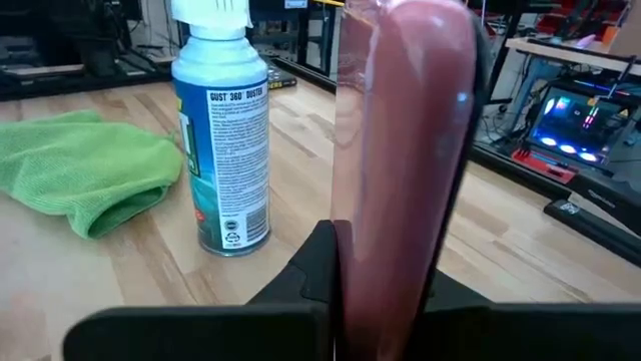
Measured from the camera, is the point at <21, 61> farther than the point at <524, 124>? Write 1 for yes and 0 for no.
0
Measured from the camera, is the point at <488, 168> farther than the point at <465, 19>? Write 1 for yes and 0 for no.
1
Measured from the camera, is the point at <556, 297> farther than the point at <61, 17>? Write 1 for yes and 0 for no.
0
